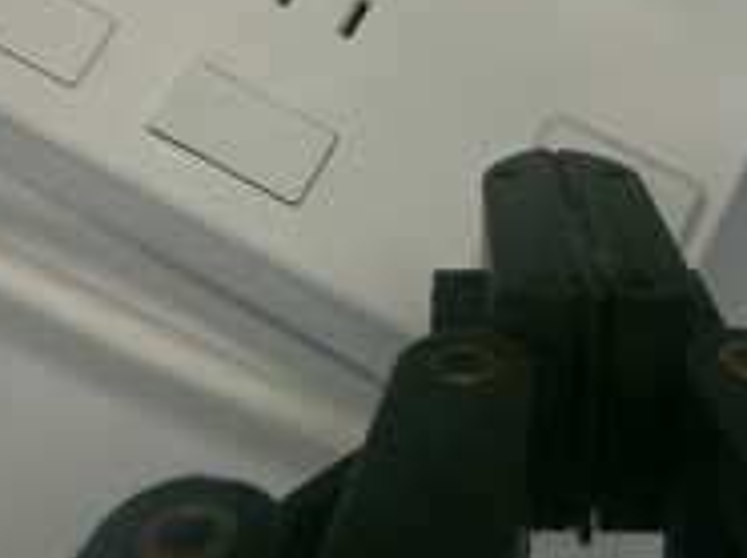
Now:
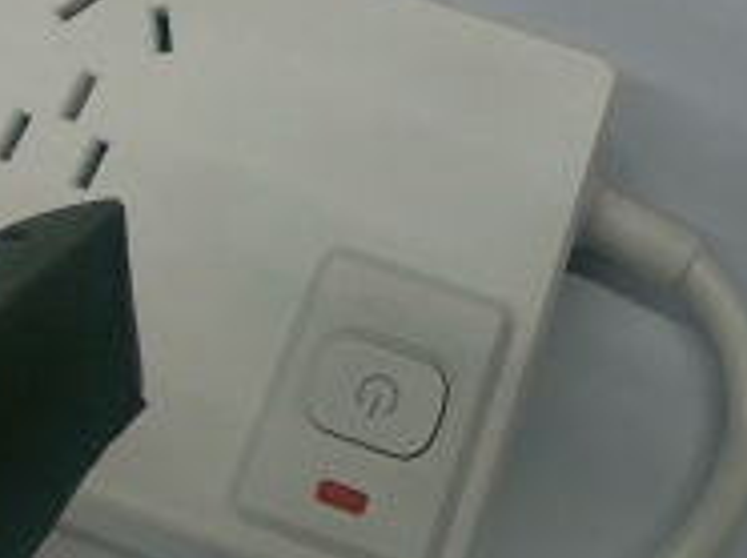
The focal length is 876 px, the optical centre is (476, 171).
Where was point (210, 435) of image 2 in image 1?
[437, 254]
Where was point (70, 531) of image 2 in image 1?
[290, 329]
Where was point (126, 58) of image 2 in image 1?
out of view
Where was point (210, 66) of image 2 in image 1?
out of view
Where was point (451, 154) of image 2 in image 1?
[665, 48]
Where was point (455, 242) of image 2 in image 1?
[661, 124]
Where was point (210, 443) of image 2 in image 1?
[436, 260]
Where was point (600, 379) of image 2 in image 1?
out of view
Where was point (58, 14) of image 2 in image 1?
out of view
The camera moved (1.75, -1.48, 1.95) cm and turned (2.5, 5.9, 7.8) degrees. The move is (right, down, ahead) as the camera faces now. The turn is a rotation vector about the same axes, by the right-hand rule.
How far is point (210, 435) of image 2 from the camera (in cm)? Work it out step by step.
In image 1: (437, 254)
Lens distortion: small
Corrected for the turn = (437, 254) rotated by (-2.5, -5.9, -7.8) degrees = (360, 304)
Disparity in x = 360 − 210 = 150 px
Pixels from centre = 360 − 476 = -116 px
Depth = (focal length × move right − pixels from centre × move ahead) ÷ disparity = (876 × 1.75 − (-116) × 1.95) ÷ 150 = (1533 − (-226.2)) ÷ 150 = 1759.2 ÷ 150 = 11.7 cm
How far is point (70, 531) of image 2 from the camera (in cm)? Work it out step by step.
In image 1: (290, 329)
Lens distortion: small
Corrected for the turn = (290, 329) rotated by (-2.5, -5.9, -7.8) degrees = (218, 405)
Disparity in x = 218 − 70 = 148 px
Pixels from centre = 218 − 476 = -258 px
Depth = (focal length × move right − pixels from centre × move ahead) ÷ disparity = (876 × 1.75 − (-258) × 1.95) ÷ 148 = (1533 − (-503.1)) ÷ 148 = 2036.1 ÷ 148 = 13.8 cm
